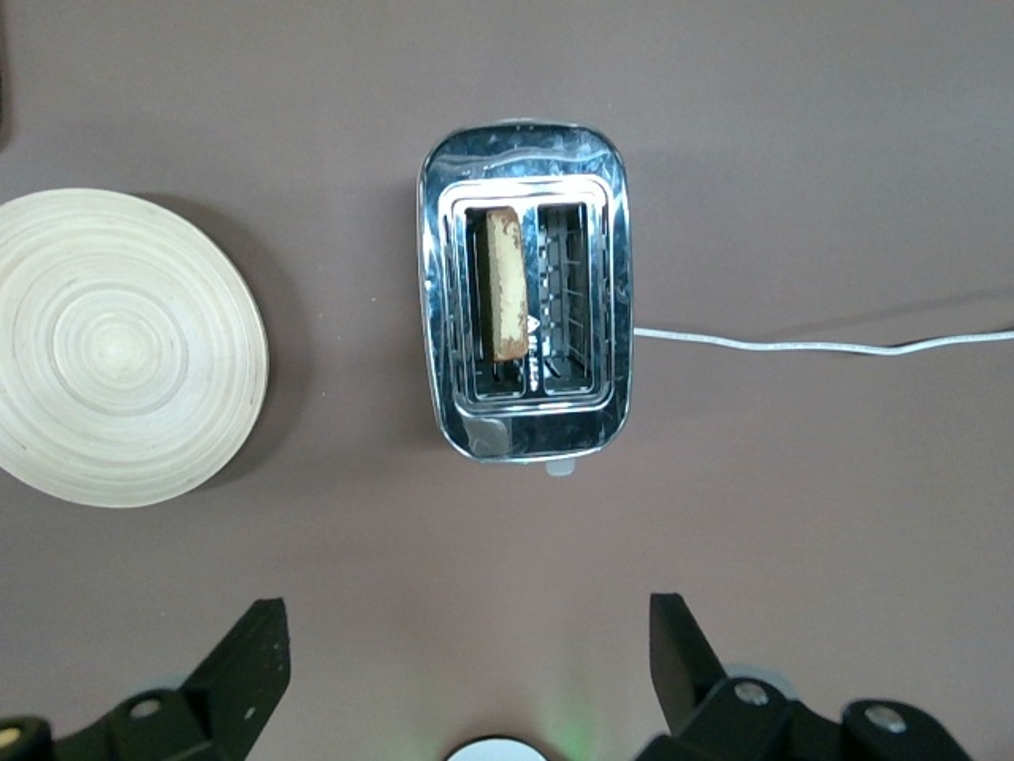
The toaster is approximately 15 cm in width.
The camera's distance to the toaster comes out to 41 cm.
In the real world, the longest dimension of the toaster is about 25 cm.
